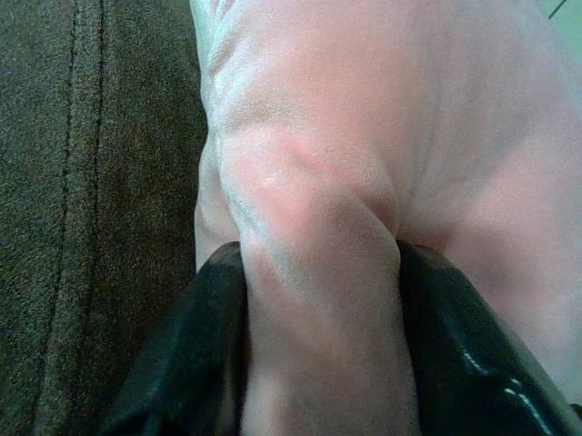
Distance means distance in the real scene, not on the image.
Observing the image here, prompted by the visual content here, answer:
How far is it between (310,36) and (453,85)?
0.039m

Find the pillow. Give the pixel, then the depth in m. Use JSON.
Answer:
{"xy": [309, 227], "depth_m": 0.071}

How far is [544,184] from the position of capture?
10.5 centimetres

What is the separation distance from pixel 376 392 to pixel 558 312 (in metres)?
0.065

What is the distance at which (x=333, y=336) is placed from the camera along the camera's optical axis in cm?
6.9

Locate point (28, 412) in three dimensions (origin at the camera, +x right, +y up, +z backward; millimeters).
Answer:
(-59, -43, -83)

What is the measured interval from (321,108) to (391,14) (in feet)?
0.097

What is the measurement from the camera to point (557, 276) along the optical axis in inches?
4.00

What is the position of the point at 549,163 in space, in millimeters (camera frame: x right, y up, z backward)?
(73, 16, -106)

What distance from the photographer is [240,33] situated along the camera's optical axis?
0.320ft

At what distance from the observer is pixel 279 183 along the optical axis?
0.250ft

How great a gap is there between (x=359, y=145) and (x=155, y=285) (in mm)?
82

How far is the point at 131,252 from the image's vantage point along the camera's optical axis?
0.119m

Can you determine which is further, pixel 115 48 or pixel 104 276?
pixel 115 48

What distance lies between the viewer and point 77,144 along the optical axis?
0.388 feet

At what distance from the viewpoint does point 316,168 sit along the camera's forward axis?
0.076 metres

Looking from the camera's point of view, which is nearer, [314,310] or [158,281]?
[314,310]

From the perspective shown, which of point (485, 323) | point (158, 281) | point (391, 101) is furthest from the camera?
point (158, 281)
